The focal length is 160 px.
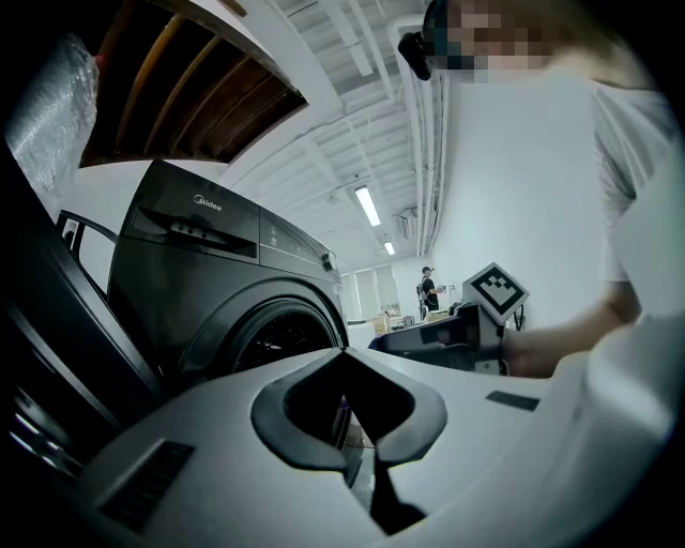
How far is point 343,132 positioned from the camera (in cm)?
157.8

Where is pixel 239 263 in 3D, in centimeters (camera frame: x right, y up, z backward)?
(-15.5, 1.1, -22.7)

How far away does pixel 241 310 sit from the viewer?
0.708 feet

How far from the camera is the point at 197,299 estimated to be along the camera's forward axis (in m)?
0.160

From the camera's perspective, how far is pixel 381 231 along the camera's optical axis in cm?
414.7

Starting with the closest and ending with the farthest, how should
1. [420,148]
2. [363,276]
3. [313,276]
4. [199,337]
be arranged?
[199,337]
[313,276]
[420,148]
[363,276]

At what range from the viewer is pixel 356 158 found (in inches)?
78.87

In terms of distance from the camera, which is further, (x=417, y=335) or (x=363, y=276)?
(x=363, y=276)

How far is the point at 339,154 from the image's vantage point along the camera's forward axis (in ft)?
6.249

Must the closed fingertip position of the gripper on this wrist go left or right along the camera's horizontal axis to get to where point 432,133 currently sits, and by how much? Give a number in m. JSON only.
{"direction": "right", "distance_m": 1.002}

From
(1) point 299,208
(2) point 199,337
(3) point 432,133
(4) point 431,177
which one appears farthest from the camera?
(1) point 299,208

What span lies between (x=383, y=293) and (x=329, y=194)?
156.40 inches

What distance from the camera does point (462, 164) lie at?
1.452 metres

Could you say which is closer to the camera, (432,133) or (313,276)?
(313,276)

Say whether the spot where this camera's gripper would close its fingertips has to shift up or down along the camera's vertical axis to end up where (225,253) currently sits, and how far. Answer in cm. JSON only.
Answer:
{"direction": "up", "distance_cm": 8.0}

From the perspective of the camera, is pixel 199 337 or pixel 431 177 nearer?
pixel 199 337

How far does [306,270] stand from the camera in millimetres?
390

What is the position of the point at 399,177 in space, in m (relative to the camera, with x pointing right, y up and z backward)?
(1.001, 1.573, -2.386)

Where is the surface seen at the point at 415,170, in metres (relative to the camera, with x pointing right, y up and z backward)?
(1.042, 1.380, -1.888)

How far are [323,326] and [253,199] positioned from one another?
9.365 ft

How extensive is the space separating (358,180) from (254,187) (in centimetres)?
164.6

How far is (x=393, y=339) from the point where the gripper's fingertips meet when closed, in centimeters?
10.0

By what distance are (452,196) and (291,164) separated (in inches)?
97.67

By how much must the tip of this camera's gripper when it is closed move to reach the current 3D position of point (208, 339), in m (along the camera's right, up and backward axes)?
(-0.173, -0.033, -0.051)

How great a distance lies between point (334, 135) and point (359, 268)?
13.977ft

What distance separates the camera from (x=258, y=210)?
0.950 feet

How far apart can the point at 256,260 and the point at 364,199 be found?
2.402 m
